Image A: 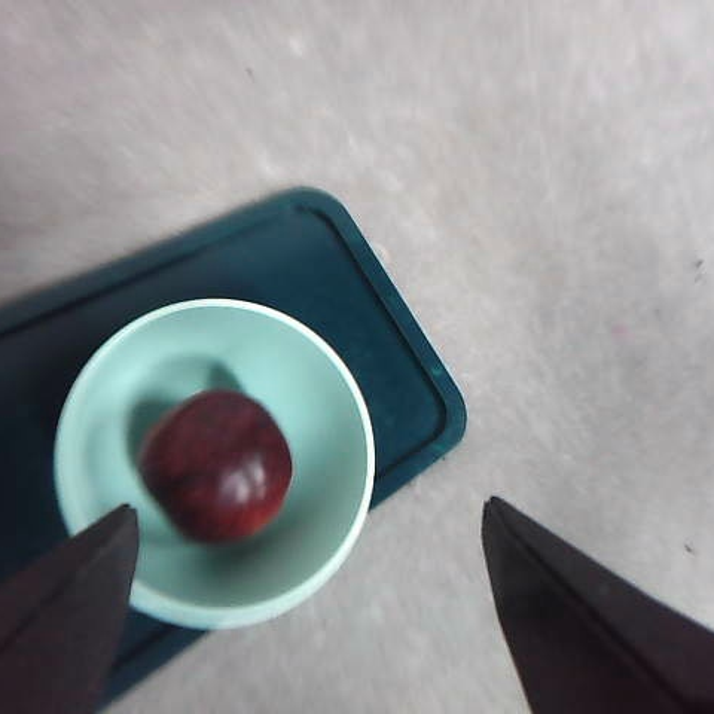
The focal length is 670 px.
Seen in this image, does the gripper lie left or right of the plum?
right
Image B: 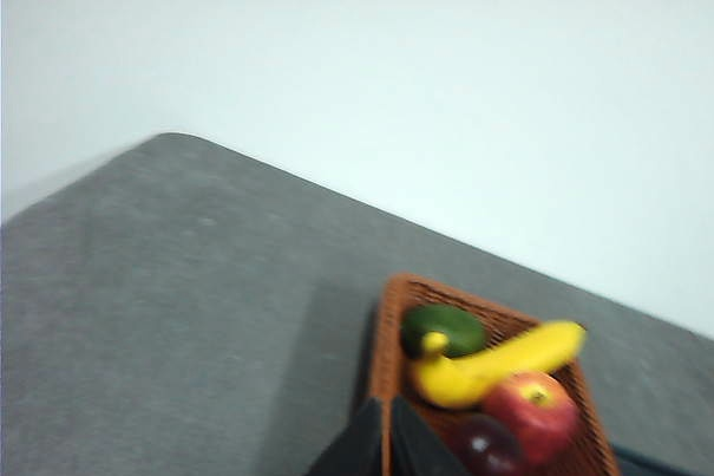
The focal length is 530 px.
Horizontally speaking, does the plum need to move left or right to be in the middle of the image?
left
